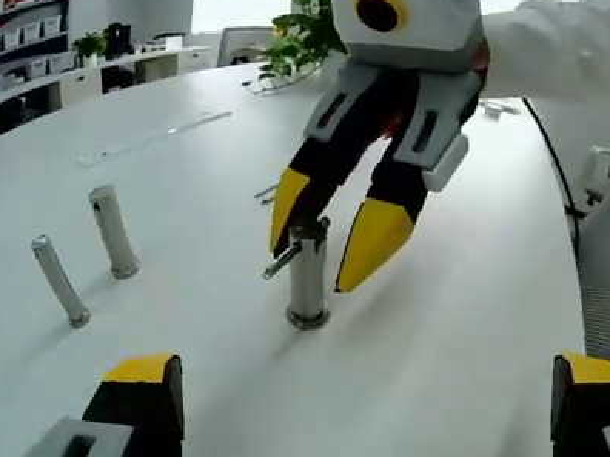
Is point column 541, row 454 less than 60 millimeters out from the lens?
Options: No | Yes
No
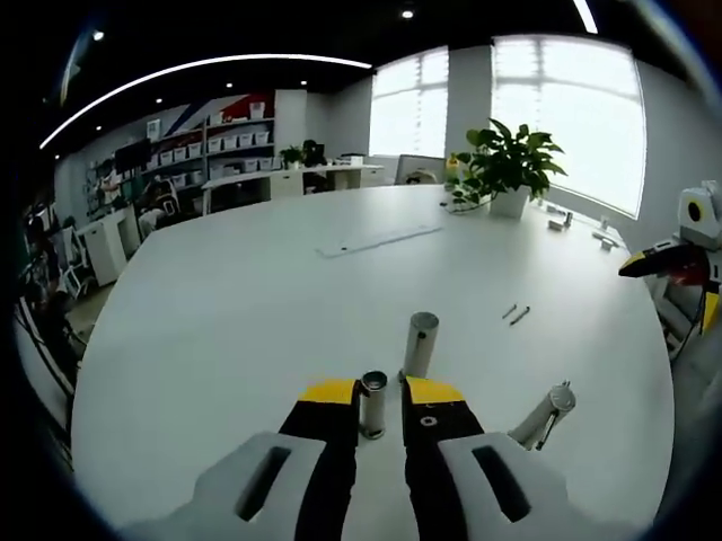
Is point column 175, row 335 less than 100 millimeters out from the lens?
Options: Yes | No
No
